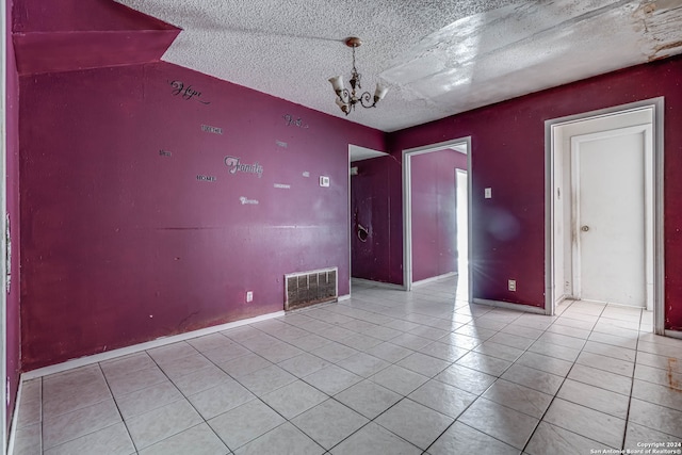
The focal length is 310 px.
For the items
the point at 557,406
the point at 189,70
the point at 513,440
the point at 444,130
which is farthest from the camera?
the point at 444,130

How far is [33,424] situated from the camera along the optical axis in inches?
68.5

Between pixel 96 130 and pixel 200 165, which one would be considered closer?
pixel 96 130

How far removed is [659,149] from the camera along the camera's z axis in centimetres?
298

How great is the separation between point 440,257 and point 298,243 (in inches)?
127

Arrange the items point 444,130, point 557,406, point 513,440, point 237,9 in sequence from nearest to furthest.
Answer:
point 513,440, point 557,406, point 237,9, point 444,130

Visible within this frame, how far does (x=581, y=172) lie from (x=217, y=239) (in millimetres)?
4745

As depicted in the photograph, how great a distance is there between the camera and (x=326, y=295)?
428 centimetres

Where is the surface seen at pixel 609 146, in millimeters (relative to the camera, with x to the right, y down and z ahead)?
(3438, -1039, 4004)

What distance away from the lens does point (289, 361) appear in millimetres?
2488

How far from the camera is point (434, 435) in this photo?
161 cm

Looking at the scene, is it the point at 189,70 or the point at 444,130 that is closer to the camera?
the point at 189,70

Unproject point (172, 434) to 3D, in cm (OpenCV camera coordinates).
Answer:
(-89, 109, 165)

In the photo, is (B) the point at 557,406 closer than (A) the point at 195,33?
Yes

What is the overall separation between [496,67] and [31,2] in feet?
11.9

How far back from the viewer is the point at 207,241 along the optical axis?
316 cm

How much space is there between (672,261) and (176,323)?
4.72 meters

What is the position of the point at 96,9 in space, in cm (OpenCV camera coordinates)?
(-167, -149, 213)

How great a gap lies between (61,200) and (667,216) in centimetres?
525

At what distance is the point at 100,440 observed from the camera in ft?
5.27

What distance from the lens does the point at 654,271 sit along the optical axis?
3055 millimetres

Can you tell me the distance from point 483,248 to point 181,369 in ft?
12.3

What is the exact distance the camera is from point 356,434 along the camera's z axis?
1.63 metres
